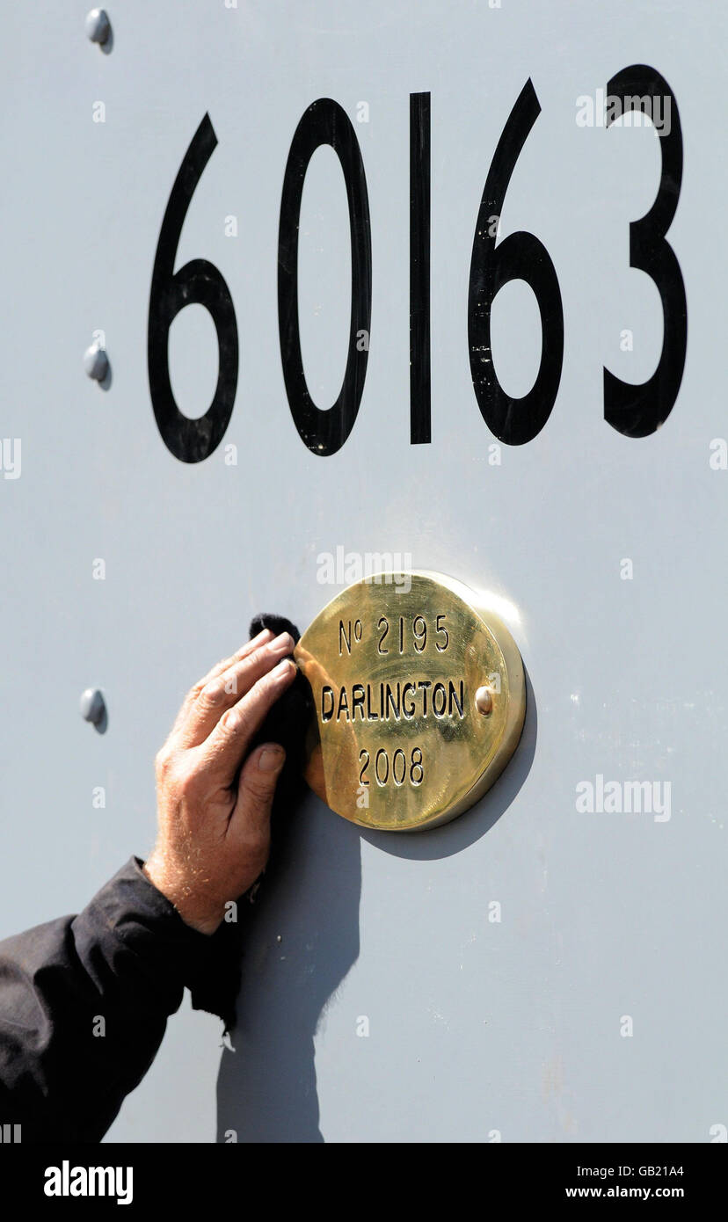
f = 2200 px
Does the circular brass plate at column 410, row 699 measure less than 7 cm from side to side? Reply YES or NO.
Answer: NO
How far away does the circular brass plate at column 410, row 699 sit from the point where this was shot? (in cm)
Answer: 136 cm
